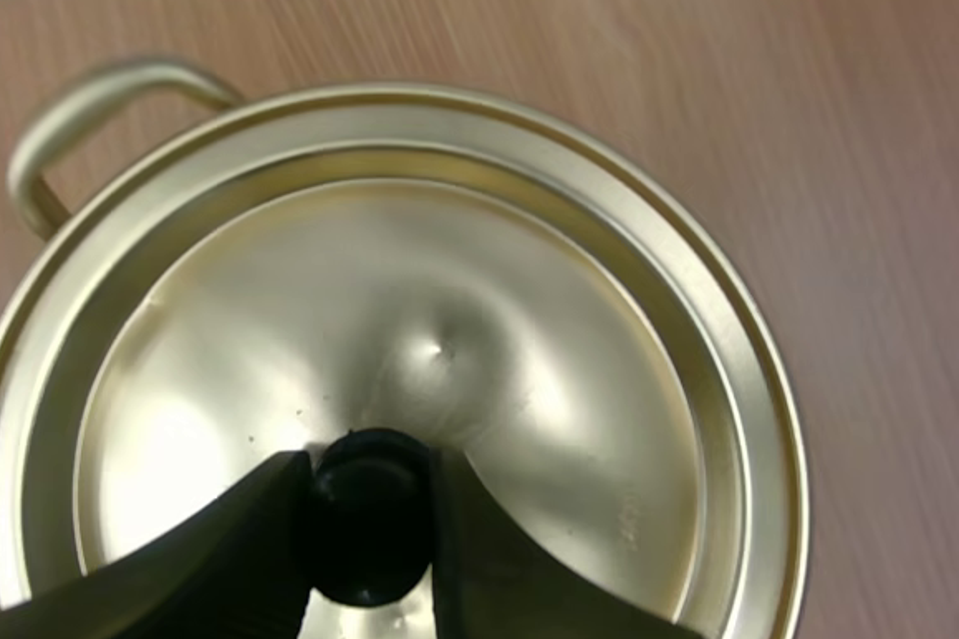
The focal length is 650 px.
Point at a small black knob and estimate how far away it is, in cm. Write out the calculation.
Pixel: (370, 499)
Endpoints: (368, 431), (368, 606)
Size in pixels = 606 - 431 = 175 px
True size ≈ 3.2 cm
Depth = focal length * true size / size in pixels = 650 * 3.2 / 175 = 11.9 cm
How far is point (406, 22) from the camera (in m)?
0.219
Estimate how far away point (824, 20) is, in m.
0.210
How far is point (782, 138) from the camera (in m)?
0.208
